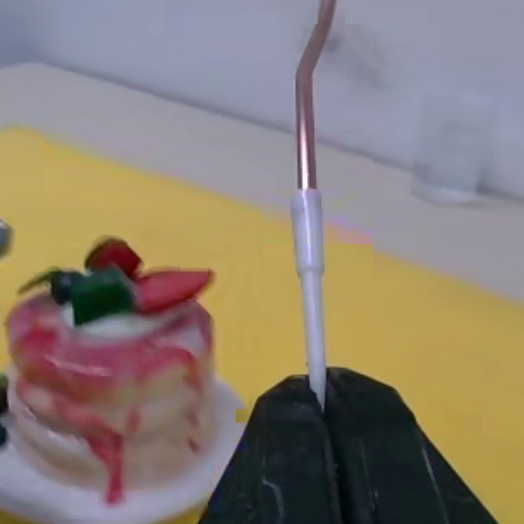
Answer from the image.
Is the cake more than 1.8 inches in width?
Answer: Yes
distance from camera to the cake?
Answer: 9.5 inches
